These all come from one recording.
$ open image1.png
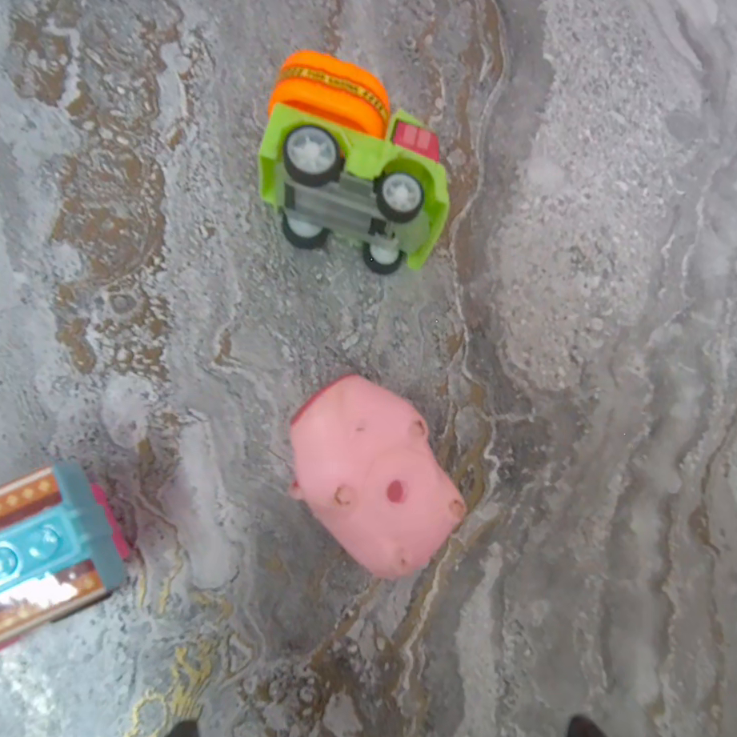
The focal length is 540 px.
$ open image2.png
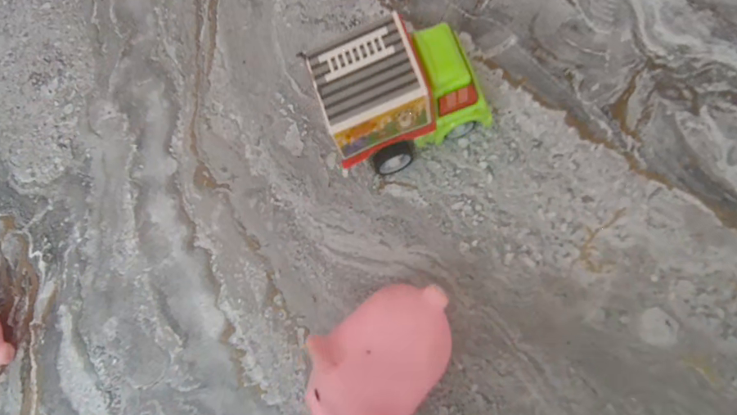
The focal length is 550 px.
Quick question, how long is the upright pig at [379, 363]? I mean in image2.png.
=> I'd say 4.4 centimeters.
